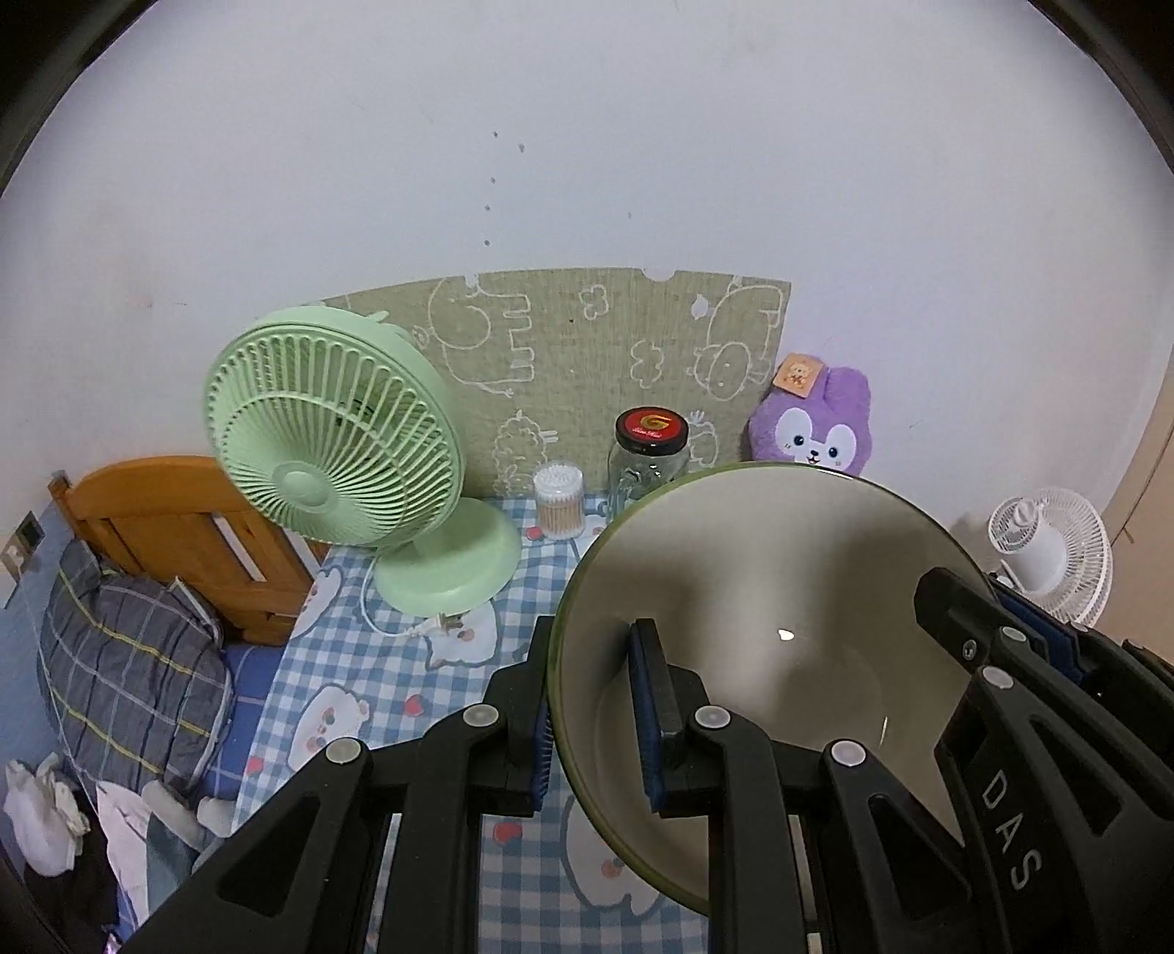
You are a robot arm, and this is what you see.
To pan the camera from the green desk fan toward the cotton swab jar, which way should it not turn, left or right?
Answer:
Left
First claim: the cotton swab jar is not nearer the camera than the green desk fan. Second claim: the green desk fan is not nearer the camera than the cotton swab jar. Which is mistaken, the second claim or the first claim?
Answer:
The second claim
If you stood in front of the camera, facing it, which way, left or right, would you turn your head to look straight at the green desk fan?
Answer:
Right
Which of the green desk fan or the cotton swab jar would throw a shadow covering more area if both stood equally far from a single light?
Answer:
The green desk fan
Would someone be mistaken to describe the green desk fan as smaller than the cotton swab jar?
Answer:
Yes
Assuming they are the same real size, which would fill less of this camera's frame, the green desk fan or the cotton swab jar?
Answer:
The cotton swab jar
